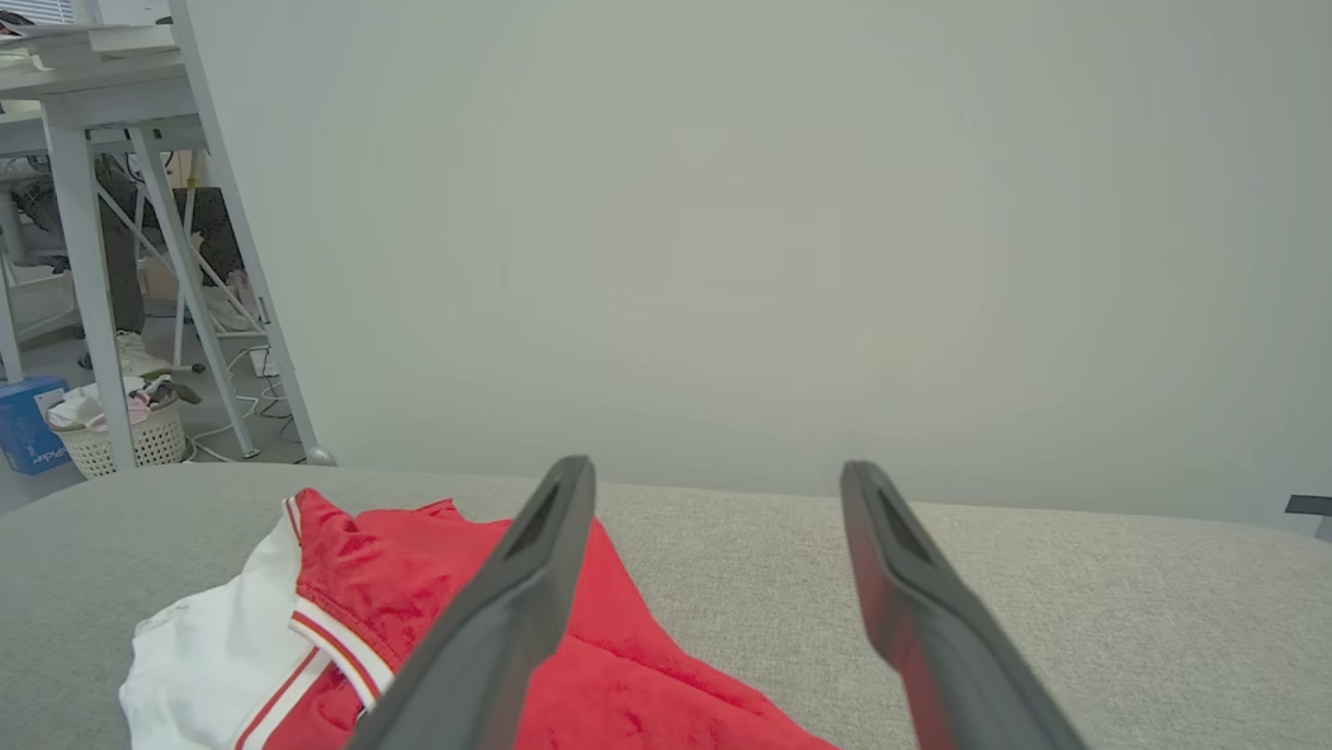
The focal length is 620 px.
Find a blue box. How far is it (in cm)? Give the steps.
Pixel: (18, 404)
Endpoints: (21, 382), (49, 467)
Size in pixels = sqrt((49 - 21)**2 + (467 - 382)**2) = 89 px
Physical size ~ 20.4 cm
Depth = focal length * physical size / size in pixels = 620 * 20.4 / 89 = 142.1 cm
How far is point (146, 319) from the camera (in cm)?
213.3
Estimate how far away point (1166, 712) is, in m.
0.271
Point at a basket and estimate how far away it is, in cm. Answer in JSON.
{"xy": [159, 432], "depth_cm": 134.2}
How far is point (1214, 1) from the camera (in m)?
0.440
